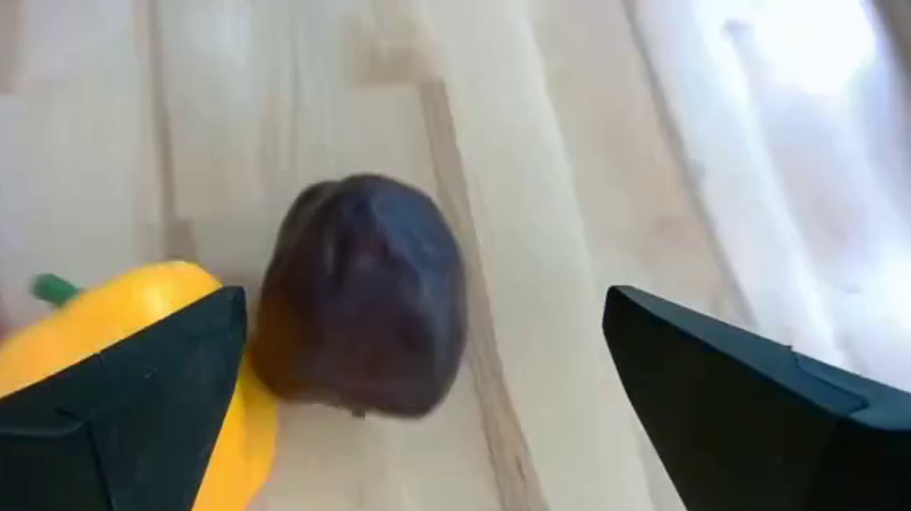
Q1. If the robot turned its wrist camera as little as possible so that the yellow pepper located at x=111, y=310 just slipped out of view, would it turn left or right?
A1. right

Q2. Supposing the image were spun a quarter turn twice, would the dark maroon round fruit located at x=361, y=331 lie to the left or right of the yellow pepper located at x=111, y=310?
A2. left

